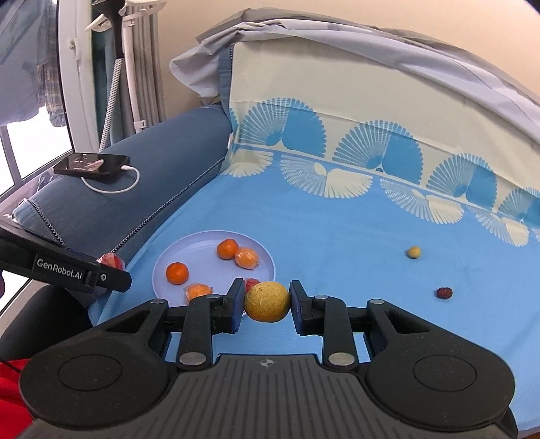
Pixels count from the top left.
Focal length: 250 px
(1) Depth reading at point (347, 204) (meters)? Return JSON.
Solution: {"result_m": 0.594}
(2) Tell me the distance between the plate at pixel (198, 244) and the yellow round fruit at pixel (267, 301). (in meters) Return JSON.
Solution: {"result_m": 0.353}
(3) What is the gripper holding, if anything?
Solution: It is holding a round, yellowish-orange fruit between its fingertips.
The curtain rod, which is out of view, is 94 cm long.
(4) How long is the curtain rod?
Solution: The curtain rod is 94 cm long.
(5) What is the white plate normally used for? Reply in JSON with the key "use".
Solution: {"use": "holding or serving food"}
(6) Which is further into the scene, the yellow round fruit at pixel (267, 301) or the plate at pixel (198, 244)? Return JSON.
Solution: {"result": "plate"}
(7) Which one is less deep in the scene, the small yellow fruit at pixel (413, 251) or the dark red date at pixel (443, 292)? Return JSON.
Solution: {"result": "dark red date"}
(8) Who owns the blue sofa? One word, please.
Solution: Unknown
